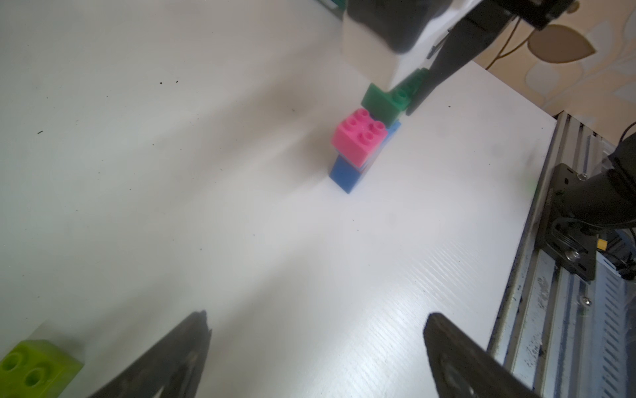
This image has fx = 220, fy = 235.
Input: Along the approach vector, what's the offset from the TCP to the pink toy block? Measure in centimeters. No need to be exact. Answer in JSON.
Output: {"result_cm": 11}
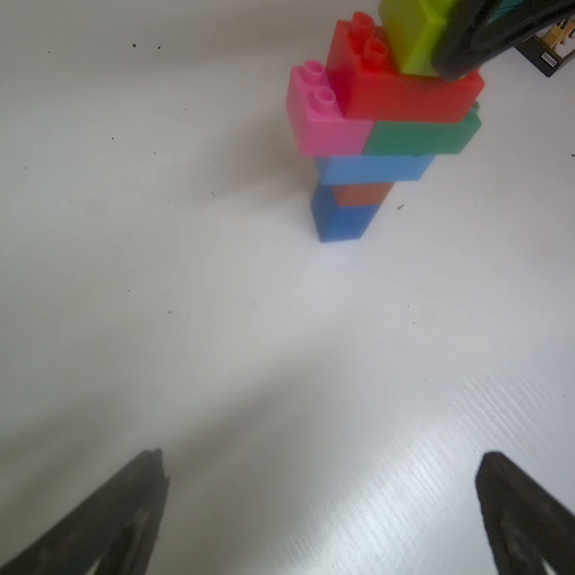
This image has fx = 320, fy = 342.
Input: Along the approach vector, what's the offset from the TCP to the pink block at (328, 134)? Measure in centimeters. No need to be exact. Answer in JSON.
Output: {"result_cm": 9}
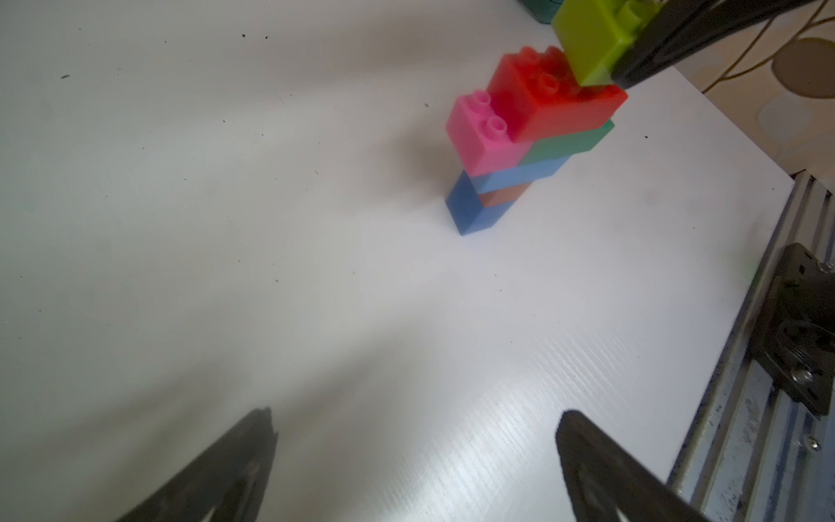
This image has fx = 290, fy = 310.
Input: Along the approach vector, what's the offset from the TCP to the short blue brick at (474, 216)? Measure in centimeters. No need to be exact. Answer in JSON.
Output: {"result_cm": 13}
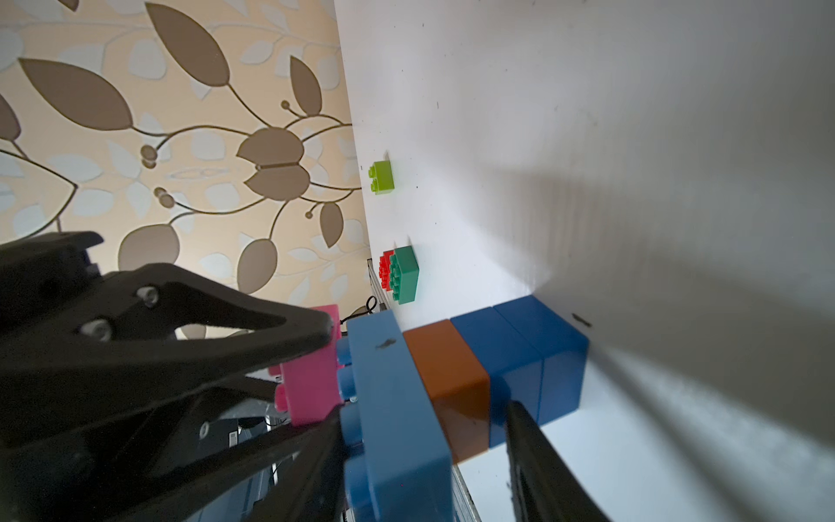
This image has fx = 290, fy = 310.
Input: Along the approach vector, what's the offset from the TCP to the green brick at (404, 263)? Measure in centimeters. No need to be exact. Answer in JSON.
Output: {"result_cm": 19}
